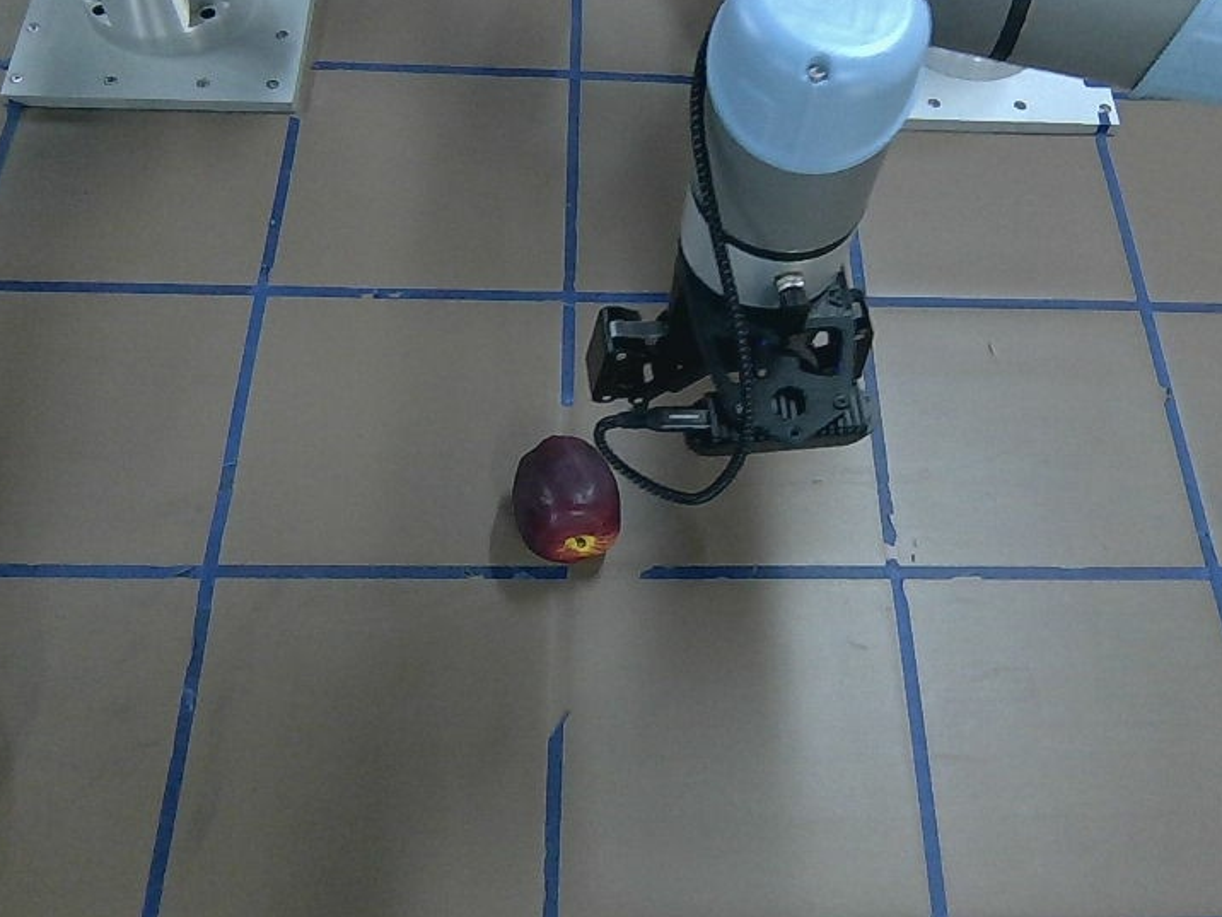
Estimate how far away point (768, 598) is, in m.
0.85
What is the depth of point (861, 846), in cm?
76.9
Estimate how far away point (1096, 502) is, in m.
0.90
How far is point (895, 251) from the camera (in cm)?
101.0
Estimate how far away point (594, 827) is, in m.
0.77
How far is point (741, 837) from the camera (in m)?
0.77
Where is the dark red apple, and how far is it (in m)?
(565, 492), 0.804 m
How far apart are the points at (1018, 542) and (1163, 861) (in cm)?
23.1
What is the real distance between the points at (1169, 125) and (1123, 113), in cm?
4.4
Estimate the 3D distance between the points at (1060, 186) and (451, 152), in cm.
53.7
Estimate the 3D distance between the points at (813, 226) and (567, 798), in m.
0.46
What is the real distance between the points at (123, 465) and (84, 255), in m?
0.20
